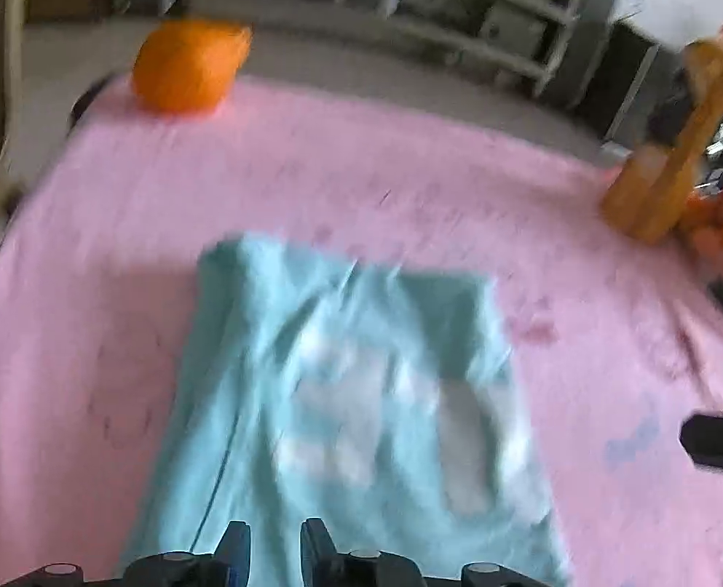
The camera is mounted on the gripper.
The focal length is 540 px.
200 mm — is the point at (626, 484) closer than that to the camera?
nope

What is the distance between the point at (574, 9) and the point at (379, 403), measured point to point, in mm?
about 2442 mm

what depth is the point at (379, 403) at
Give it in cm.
about 27.1 cm

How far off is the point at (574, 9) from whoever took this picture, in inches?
about 80.8 in

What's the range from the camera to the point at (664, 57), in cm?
about 196.4 cm

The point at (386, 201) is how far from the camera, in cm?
about 45.6 cm

